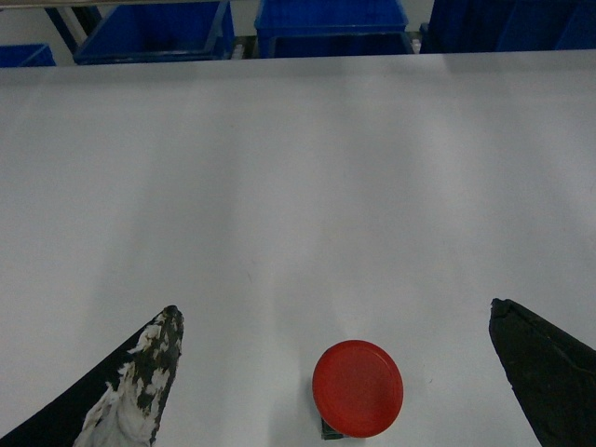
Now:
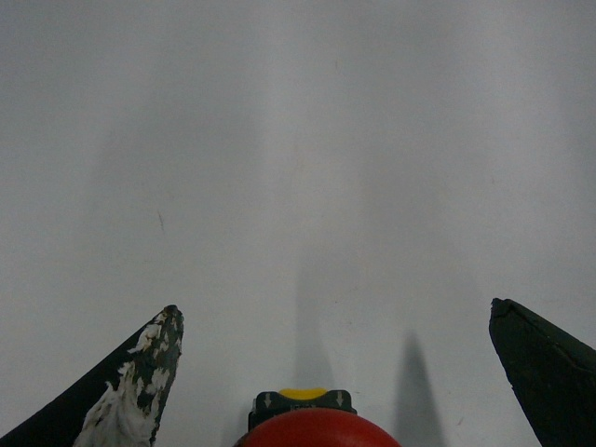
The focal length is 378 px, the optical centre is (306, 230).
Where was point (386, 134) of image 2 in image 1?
[380, 218]
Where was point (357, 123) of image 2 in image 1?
[362, 212]
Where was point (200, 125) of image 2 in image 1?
[267, 219]
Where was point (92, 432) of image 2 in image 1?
on the gripper
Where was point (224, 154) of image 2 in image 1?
[284, 236]
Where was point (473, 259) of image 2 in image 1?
[437, 290]
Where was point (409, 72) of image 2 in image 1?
[392, 177]
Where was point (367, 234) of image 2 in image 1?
[373, 279]
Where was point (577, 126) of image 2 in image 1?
[499, 205]
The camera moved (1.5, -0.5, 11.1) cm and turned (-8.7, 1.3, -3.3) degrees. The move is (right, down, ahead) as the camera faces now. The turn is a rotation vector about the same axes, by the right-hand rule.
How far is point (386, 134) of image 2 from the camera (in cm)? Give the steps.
Same point in image 1: (380, 218)
Lens distortion: small
With the camera's turn undone = (380, 218) rotated by (8.7, -1.3, 3.3) degrees = (374, 164)
Disparity in y = 164 - 134 = 30 px
Pixels from centre = 164 - 230 = -66 px
Depth = (focal length * move down - pixels from centre * move ahead) / disparity = (378 * (-0.5) - (-66) * 11.1) / 30 = (-189 - (-732.6)) / 30 = 543.6 / 30 = 18.1 cm
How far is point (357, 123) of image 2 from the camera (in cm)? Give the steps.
Same point in image 1: (362, 212)
Lens distortion: small
With the camera's turn undone = (362, 212) rotated by (8.7, -1.3, 3.3) degrees = (357, 157)
Disparity in y = 157 - 123 = 34 px
Pixels from centre = 157 - 230 = -73 px
Depth = (focal length * move down - pixels from centre * move ahead) / disparity = (378 * (-0.5) - (-73) * 11.1) / 34 = (-189 - (-810.3)) / 34 = 621.3 / 34 = 18.3 cm
